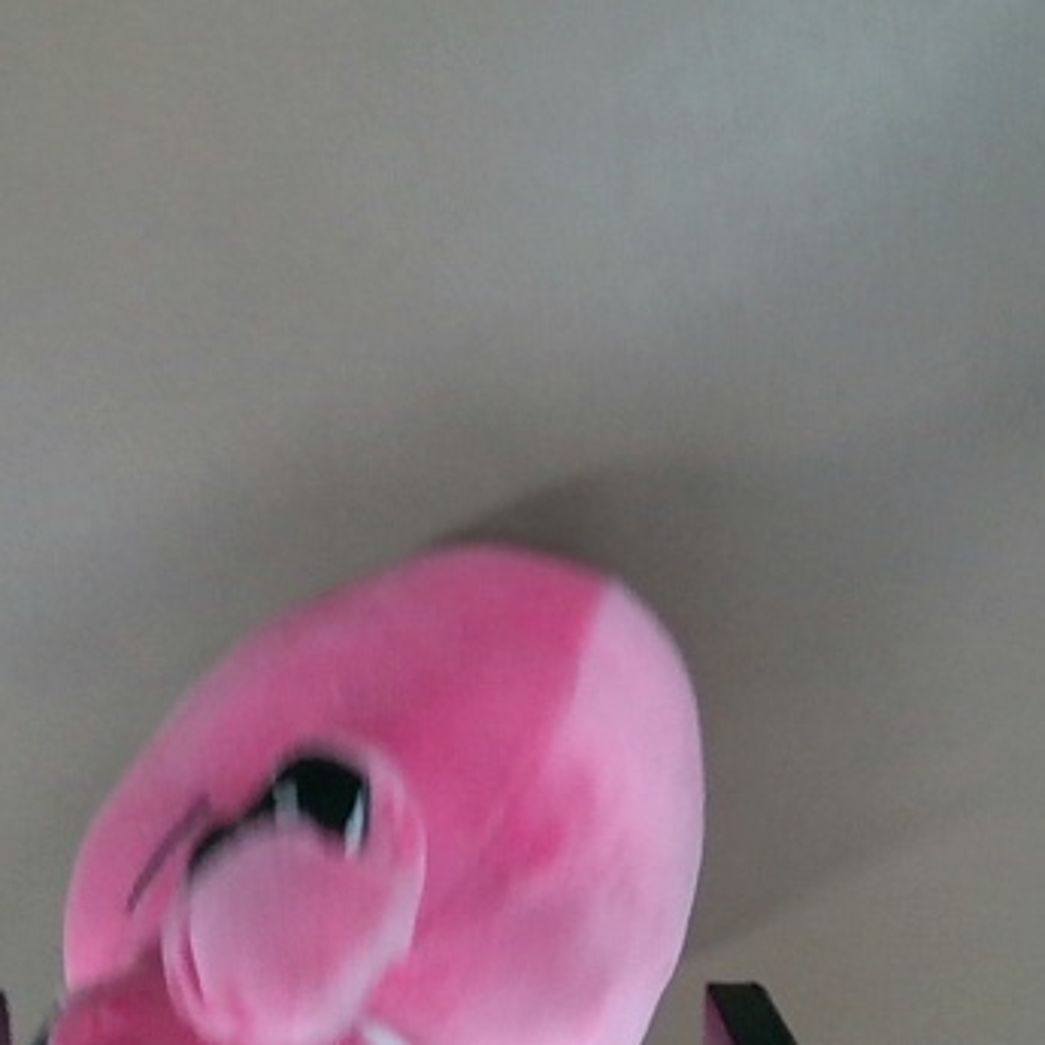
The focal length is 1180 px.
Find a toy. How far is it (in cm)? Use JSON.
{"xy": [380, 901], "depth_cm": 19.2}
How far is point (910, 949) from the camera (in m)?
0.37
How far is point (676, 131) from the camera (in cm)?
32.0
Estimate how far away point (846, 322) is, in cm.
32.6
